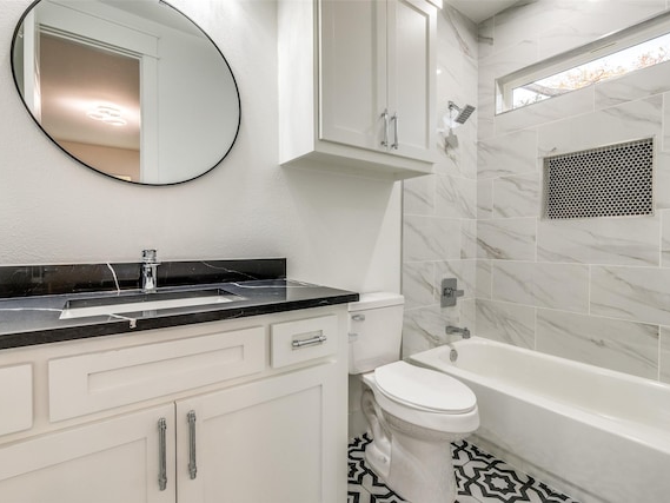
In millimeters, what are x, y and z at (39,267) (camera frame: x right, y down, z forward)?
(-952, 53, 1129)

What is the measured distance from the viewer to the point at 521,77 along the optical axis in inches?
90.0

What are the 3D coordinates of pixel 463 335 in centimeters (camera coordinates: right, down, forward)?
(86, 56, 224)

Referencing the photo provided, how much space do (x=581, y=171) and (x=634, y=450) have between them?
4.78 feet

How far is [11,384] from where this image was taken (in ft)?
2.21

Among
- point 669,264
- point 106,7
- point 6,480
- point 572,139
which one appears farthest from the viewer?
point 572,139

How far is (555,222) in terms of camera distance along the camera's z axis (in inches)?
81.1

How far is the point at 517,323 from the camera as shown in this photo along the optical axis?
2244mm

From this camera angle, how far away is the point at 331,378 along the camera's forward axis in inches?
44.4

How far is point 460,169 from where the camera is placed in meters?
2.38

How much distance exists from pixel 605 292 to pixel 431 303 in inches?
37.8

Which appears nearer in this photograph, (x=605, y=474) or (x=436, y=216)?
(x=605, y=474)

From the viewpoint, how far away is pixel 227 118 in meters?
1.49

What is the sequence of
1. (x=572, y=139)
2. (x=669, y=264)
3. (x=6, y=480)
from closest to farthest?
(x=6, y=480)
(x=669, y=264)
(x=572, y=139)

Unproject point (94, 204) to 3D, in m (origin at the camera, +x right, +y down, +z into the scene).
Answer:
(-0.85, -0.17, 1.24)

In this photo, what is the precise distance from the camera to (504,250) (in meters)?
2.32

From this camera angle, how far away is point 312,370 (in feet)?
3.55

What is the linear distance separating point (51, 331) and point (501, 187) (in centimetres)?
245

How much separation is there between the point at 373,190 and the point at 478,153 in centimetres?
107

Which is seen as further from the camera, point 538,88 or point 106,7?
point 538,88

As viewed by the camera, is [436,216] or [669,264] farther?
[436,216]

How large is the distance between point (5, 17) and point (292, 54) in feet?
3.10

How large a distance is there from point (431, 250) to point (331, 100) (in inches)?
48.1
